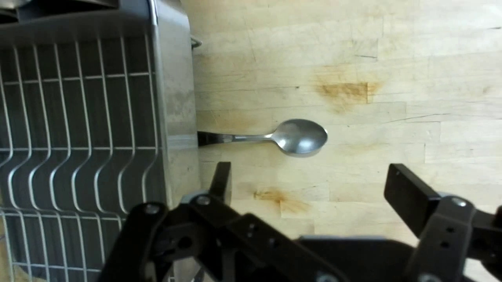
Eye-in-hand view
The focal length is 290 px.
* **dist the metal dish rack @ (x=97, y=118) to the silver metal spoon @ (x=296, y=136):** 24.1 cm
